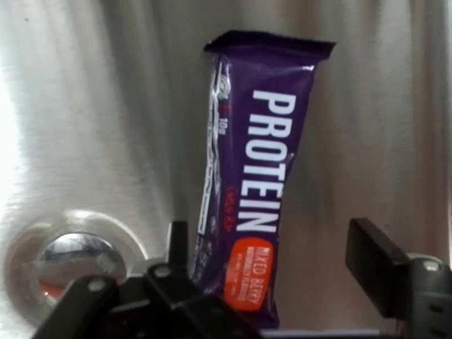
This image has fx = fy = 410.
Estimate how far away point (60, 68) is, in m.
0.167
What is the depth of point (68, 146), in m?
0.177
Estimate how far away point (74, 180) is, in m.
0.181
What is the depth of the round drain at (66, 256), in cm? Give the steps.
Physical size ~ 6.5 cm
Endpoints: (6, 287), (126, 227)
Apparent size = sqrt((126 - 6)**2 + (287 - 227)**2) = 134 px
Depth = focal length * physical size / apparent size = 410 * 6.5 / 134 = 19.9 cm
